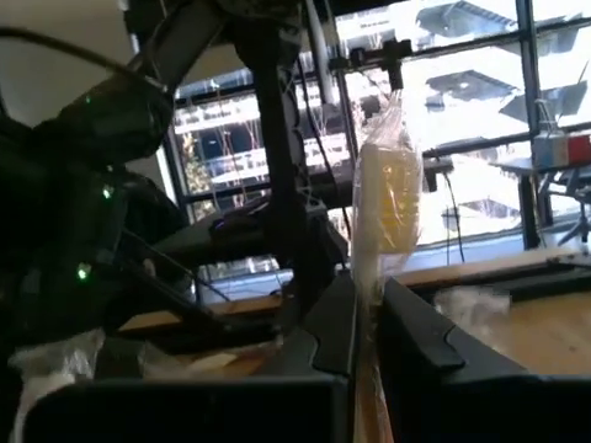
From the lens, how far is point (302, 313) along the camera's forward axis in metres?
0.521

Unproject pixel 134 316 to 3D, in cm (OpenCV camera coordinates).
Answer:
(-27.9, 16.7, 72.3)

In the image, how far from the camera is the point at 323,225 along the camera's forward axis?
48.8 cm

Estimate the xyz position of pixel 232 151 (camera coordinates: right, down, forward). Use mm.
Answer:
(-515, -575, 3354)

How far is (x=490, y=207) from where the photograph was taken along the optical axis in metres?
3.135

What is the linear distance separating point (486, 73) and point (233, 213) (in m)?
2.820

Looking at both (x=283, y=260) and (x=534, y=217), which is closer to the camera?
(x=283, y=260)

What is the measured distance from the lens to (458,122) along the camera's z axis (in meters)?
3.139

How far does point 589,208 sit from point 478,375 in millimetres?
3381

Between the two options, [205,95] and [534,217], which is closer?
[534,217]

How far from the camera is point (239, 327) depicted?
20.82 inches

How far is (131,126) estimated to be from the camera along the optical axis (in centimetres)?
30.4

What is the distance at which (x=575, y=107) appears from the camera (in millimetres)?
2950

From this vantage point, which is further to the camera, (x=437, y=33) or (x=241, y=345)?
(x=437, y=33)

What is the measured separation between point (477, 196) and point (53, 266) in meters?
3.323

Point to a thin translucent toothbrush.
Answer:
(365, 368)

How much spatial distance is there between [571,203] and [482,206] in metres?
0.642

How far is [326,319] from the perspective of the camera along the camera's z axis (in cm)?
7.6
